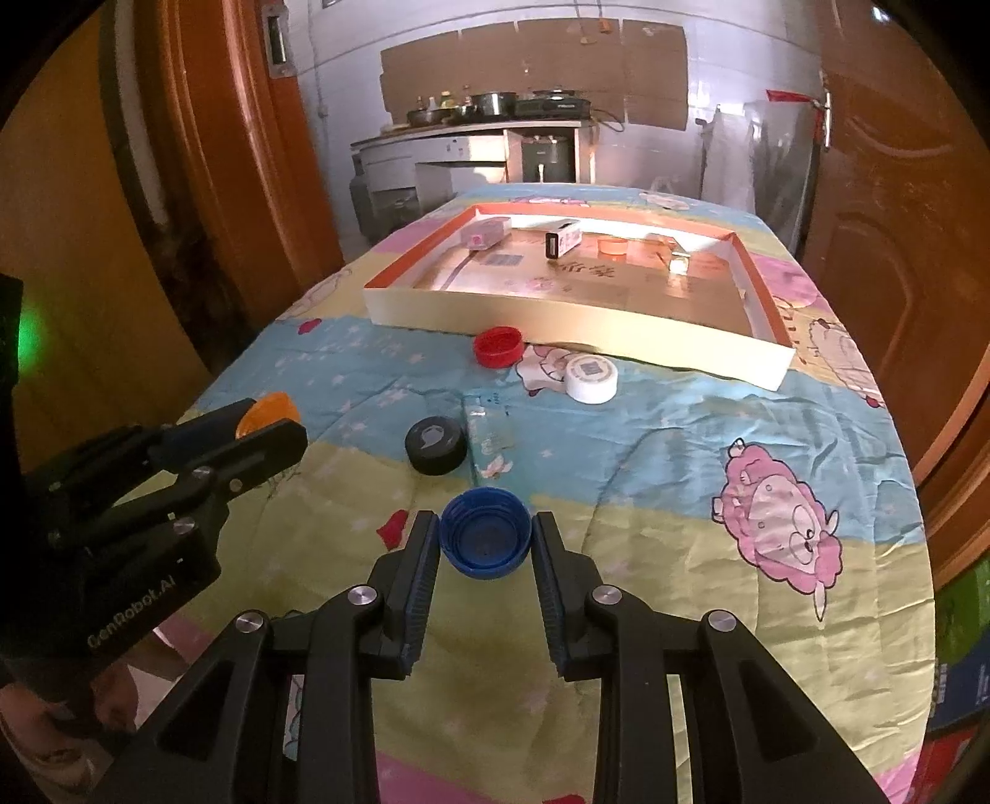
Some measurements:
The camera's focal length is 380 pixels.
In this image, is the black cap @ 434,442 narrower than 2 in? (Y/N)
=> Y
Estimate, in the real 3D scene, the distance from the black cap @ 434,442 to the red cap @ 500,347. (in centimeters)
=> 8.5 cm
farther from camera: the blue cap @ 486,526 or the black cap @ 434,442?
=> the black cap
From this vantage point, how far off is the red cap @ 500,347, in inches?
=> 9.3 in
